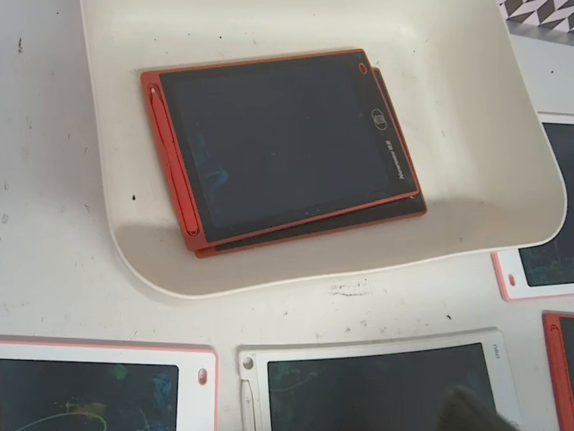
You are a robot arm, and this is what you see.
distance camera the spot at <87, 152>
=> about 31.8 cm
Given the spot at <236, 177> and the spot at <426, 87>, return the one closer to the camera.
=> the spot at <236, 177>
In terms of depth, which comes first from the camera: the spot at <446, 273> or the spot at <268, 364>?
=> the spot at <268, 364>
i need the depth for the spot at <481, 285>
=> about 46.7 cm
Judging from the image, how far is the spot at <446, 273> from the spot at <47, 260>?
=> about 36.1 cm
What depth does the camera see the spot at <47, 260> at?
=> about 28.3 cm
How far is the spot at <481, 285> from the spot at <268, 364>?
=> about 23.8 cm
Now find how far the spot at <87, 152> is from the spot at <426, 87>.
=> about 35.5 cm
